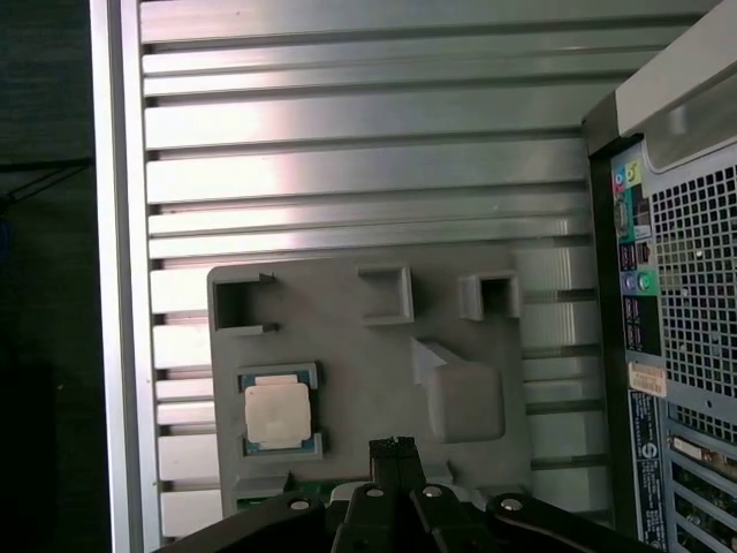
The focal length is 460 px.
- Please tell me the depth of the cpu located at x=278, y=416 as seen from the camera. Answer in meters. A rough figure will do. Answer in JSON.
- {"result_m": 0.30}
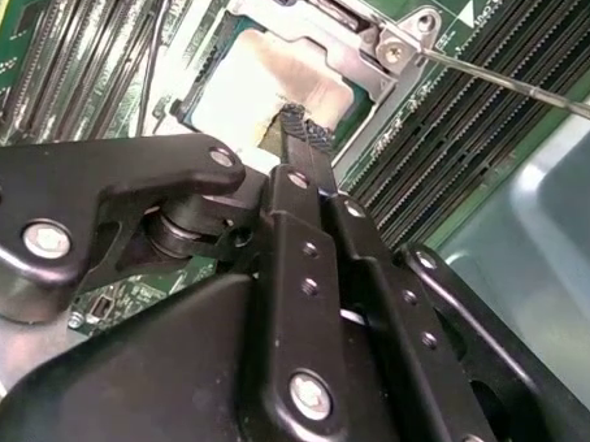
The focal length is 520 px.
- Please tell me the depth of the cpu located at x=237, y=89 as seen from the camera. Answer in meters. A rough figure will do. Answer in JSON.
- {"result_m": 0.16}
